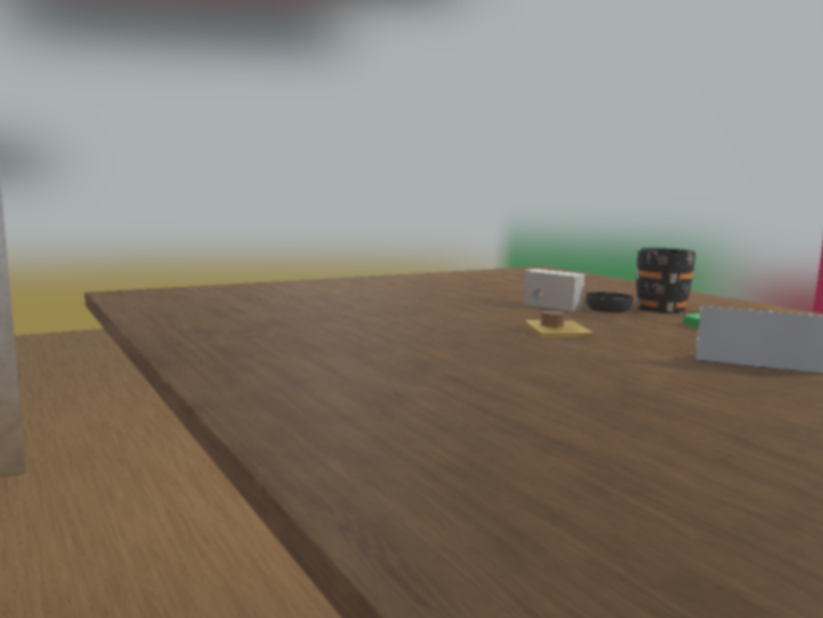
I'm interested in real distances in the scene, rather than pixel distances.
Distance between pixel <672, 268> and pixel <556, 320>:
30.6 cm
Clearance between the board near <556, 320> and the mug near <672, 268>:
21.9 cm
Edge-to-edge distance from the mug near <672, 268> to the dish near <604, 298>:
1.3 cm
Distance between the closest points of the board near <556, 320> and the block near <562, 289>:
13.4 cm
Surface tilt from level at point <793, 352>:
74 degrees
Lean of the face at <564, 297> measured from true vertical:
0 degrees
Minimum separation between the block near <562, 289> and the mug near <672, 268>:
10.0 cm
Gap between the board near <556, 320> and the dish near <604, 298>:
14.6 cm
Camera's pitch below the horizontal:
10 degrees
